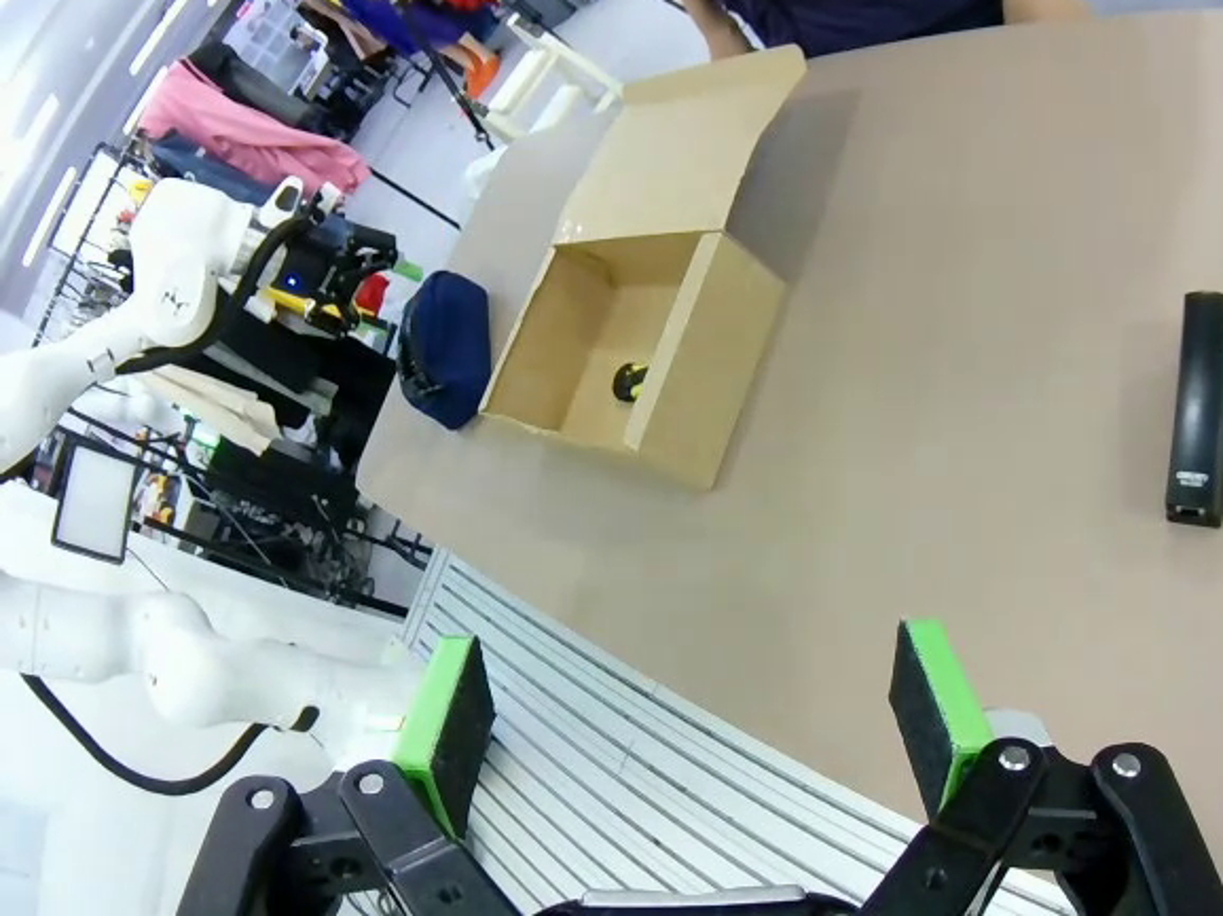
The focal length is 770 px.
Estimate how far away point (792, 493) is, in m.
0.537
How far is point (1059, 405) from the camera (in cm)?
42.3
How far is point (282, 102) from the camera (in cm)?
188.1
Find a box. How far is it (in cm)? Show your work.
Pixel: (646, 282)
Edge pixels: (596, 449), (745, 57)
Size in pixels = √((745 − 596)² + (449 − 57)²) = 419 px
Actual size ≈ 38.9 cm
Depth = focal length × actual size / size in pixels = 770 × 38.9 / 419 = 71.5 cm
